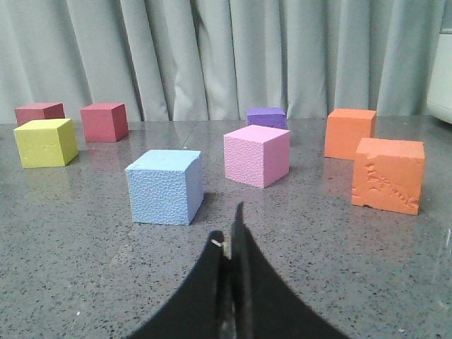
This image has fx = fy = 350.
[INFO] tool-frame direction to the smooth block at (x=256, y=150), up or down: down
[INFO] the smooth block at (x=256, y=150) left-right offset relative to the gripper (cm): 3.4 to the right
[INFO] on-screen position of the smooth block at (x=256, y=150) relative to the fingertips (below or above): above
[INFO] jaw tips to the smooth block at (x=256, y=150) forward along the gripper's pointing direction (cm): 29.1
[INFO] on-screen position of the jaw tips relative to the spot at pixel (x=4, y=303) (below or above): above
